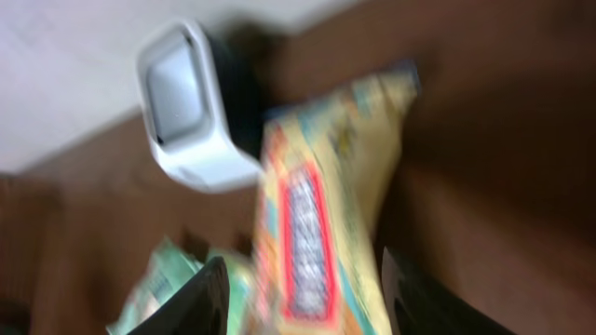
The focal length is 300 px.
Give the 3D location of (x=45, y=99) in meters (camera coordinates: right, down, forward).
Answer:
(-0.349, -0.094, 0.418)

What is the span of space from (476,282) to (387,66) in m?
0.150

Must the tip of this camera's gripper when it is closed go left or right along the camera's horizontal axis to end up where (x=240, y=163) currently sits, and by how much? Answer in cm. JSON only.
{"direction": "left", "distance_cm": 4.5}

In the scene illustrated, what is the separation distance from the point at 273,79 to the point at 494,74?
0.583 ft

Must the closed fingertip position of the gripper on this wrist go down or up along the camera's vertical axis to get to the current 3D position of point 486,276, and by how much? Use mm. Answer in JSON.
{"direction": "down", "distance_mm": 24}

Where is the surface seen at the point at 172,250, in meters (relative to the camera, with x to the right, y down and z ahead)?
(-0.112, 0.077, 0.276)

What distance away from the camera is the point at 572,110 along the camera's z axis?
0.505ft

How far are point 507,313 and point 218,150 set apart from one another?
20.5 cm

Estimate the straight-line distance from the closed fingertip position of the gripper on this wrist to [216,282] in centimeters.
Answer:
2.5

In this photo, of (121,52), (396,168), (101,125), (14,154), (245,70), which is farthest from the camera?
(14,154)

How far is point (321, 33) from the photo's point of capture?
0.863 feet

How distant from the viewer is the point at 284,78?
10.91 inches

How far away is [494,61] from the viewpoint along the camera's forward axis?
180mm

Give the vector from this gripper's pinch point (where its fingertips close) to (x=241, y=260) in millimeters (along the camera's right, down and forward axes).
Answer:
(-44, 43, 154)

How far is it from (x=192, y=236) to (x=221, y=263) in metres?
0.228

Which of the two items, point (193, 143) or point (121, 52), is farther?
point (121, 52)

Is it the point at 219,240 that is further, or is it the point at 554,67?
the point at 219,240

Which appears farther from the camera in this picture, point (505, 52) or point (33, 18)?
point (33, 18)

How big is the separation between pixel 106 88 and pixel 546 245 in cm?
46.9

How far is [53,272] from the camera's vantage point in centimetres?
46.5

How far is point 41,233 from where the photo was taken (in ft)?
1.758

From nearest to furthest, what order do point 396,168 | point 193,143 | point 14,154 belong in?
1. point 396,168
2. point 193,143
3. point 14,154

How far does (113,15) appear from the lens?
0.282 metres

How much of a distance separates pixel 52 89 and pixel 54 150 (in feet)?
0.873

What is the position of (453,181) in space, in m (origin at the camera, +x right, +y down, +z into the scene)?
(0.094, 0.009, 0.178)

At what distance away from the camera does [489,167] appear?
0.555ft

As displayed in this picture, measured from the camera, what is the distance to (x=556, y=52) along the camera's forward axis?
0.537ft
